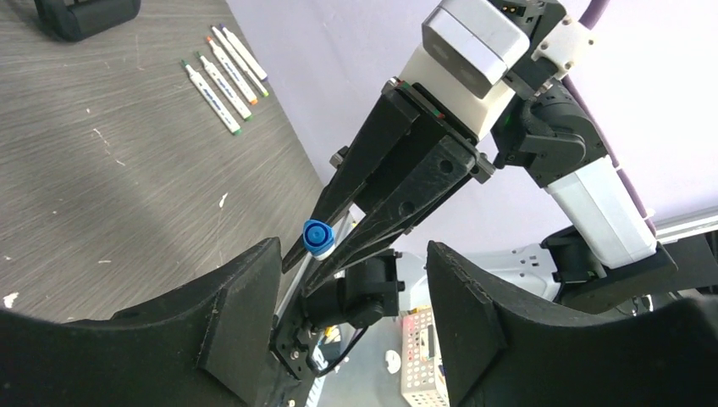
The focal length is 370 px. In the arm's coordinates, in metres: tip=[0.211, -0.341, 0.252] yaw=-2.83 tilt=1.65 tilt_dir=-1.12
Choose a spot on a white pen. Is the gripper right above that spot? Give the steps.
White pen: at (201, 84)
Where the gripper would land: (330, 258)
Offset right in the picture ≈ -0.030 m
Offset up in the picture ≈ 0.357 m
Picture right, in the arm's axes = (cos(yaw), sin(yaw)) = (cos(-2.83), sin(-2.83)) = (-0.952, -0.307)
Picture up, in the arm's axes = (-sin(yaw), cos(yaw)) = (0.307, -0.952)
Move = offset right * picture right + offset up * picture up = -0.030 * (-0.952, -0.307) + 0.357 * (0.307, -0.952) = (0.138, -0.331) m
Goal = tip + move = (0.211, -0.341) + (0.138, -0.331) = (0.349, -0.672) m
Distance to move = sqrt(0.138^2 + (-0.331)^2) = 0.359 m
Lined up (within 0.02 m)? 0.359 >= 0.02, so no
